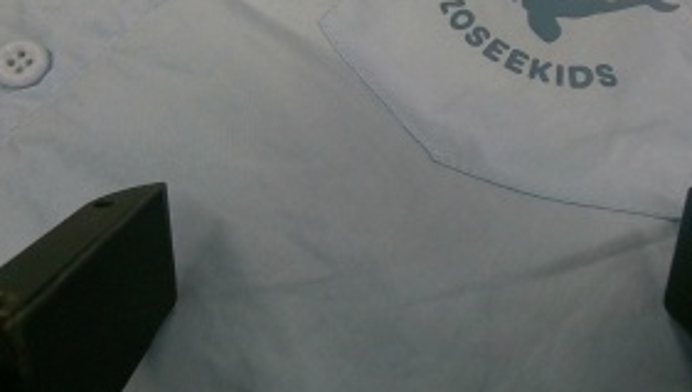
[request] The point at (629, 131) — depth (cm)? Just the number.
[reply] 16.2
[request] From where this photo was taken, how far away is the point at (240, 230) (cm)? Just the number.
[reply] 15.0
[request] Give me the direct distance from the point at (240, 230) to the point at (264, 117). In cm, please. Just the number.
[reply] 3.9
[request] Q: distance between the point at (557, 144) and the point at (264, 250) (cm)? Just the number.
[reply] 9.4
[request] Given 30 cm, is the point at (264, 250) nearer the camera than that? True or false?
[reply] True.
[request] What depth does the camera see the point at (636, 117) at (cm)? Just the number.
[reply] 16.4
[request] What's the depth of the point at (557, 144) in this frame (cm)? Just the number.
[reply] 16.2
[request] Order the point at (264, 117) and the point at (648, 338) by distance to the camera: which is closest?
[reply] point at (648, 338)
